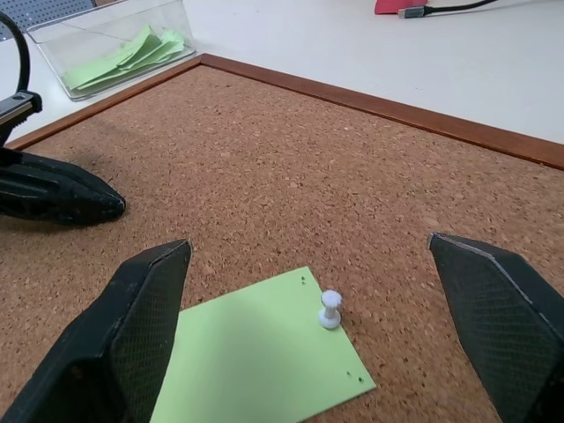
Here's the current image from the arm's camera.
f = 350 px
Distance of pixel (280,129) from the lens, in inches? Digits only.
8.6
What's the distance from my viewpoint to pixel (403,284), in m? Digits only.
0.128
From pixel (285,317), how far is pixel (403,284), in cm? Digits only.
4.5
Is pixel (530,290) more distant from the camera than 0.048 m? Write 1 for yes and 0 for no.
1
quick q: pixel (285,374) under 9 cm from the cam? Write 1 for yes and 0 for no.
0
